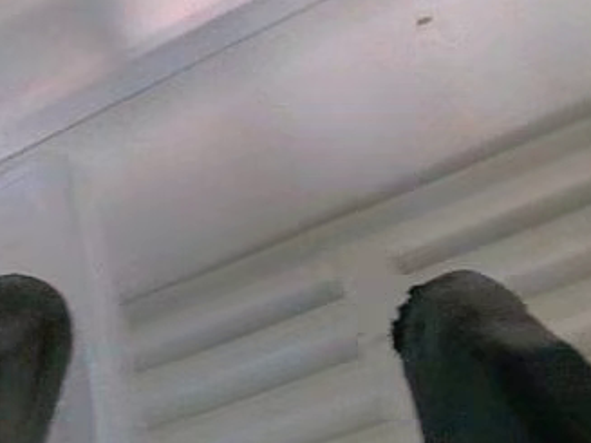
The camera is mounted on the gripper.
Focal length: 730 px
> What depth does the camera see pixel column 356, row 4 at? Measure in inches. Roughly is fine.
Approximately 12 inches
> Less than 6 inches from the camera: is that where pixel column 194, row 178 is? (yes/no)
No
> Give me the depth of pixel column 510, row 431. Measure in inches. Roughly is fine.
Approximately 3 inches
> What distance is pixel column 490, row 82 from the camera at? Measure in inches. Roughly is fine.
Approximately 13 inches
